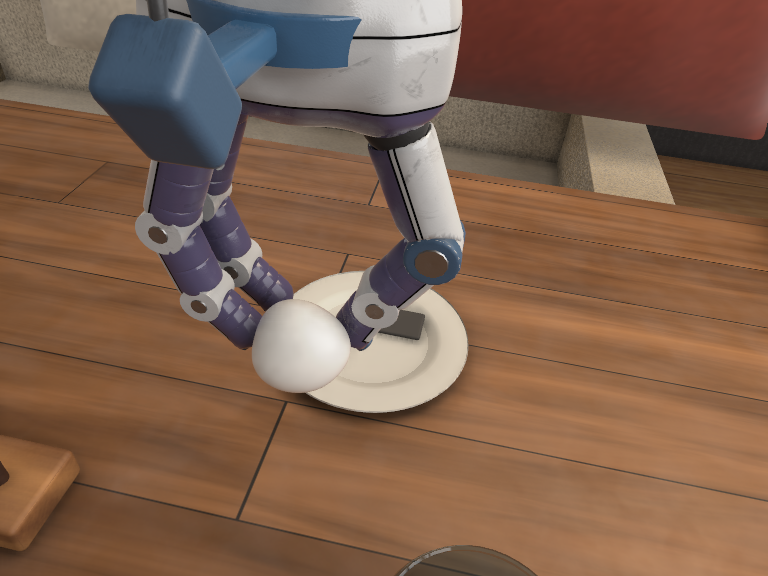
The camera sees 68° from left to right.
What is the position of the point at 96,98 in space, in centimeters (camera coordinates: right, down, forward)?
(-5.0, -3.3, 9.9)

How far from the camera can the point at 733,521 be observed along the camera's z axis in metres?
0.396

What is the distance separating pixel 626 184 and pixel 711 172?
65.56 inches

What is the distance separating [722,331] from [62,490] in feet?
1.870

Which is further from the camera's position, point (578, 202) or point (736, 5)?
point (736, 5)

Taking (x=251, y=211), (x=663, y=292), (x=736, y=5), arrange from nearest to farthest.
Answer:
(x=663, y=292) → (x=251, y=211) → (x=736, y=5)

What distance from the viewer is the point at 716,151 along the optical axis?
8.167 ft

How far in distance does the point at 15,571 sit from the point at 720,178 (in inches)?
107.37

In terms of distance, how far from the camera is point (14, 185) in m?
0.655

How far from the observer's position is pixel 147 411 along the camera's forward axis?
0.432 metres

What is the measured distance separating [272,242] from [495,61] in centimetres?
62.5

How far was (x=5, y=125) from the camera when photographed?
0.765m

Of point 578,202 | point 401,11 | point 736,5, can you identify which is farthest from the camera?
point 736,5

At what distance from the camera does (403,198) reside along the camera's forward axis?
184 millimetres

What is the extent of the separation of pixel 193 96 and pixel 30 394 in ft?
1.404

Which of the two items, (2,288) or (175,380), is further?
(2,288)

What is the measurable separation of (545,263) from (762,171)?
2.448 metres

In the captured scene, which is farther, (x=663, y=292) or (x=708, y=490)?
(x=663, y=292)

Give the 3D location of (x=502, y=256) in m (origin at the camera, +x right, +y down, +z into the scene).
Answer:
(0.128, -0.034, 0.615)

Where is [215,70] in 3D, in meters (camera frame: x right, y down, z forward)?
(-0.032, -0.041, 0.107)

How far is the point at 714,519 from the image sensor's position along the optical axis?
396 mm

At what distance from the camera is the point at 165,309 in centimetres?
51.8

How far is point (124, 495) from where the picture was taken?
0.380 metres
